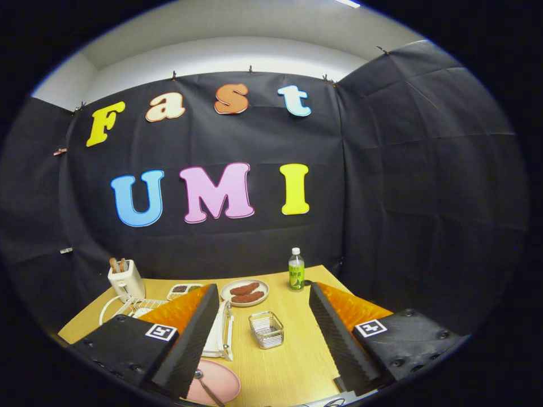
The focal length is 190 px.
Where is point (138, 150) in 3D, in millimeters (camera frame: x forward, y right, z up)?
(731, -674, 321)

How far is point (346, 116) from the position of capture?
972 mm

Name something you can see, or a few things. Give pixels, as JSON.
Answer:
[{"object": "table", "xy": [288, 362]}, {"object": "spoon", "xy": [206, 386]}, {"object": "wire basket", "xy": [266, 329]}]

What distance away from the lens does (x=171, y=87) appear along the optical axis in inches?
29.65

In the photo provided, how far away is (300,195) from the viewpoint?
3.173 feet

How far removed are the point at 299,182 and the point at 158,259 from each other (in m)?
0.872

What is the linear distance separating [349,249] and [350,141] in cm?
75.4

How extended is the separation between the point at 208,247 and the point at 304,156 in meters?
0.740

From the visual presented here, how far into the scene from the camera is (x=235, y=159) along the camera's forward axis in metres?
0.869

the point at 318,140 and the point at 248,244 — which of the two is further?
the point at 318,140

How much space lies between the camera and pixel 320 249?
3.332ft

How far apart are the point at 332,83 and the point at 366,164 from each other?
0.769 metres

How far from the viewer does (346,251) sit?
1067 mm

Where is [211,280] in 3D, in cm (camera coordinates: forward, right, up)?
(77.7, -28.2, -41.6)

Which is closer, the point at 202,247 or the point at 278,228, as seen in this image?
the point at 202,247

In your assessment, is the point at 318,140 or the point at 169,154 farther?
the point at 318,140

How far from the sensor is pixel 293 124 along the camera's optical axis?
952 millimetres

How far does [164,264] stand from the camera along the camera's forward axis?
787 millimetres
